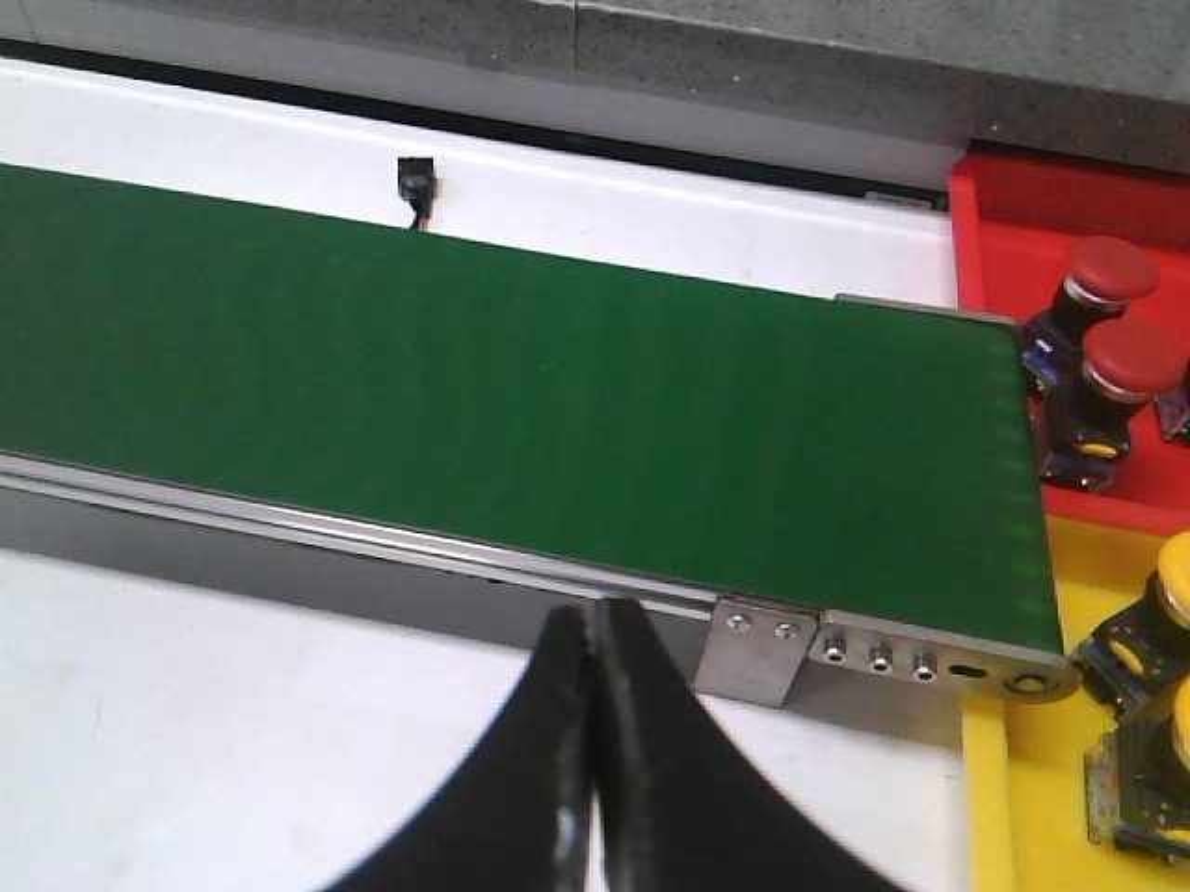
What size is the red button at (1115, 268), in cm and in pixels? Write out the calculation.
Physical size: about 3.6 cm
Endpoints: (1070, 268), (1157, 268)
Size in the image = 1157 - 1070 = 87 px
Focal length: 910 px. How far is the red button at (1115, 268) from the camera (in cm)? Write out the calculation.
Depth = focal length * physical size / size in the image = 910 * 3.6 / 87 = 37.7 cm
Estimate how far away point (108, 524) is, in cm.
34.1
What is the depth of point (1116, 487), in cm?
41.4
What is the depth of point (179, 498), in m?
0.316
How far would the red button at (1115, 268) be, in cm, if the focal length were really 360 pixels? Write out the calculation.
Depth = focal length * physical size / size in the image = 360 * 3.6 / 87 = 14.9 cm
